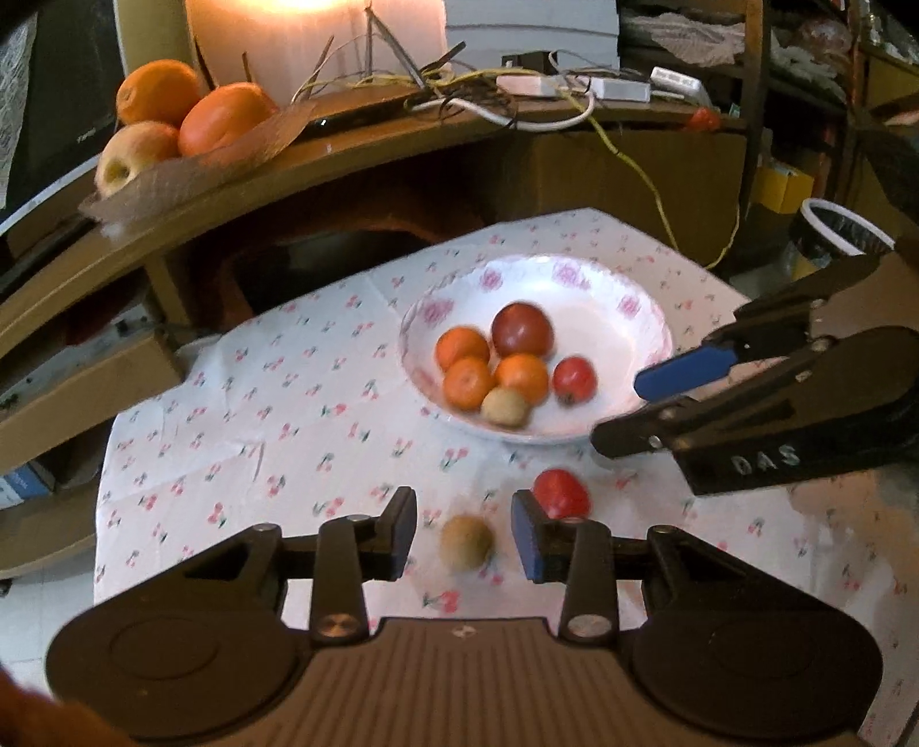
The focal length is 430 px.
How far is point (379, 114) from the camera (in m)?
0.394
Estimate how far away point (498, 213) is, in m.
0.543
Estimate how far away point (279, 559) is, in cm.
8.5
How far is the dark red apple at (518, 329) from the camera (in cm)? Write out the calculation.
True size ≈ 4.0 cm
Edges: (491, 329), (553, 329)
Apparent size = 553 − 491 = 62 px
Depth = focal length × true size / apparent size = 430 × 4.0 / 62 = 27.7 cm
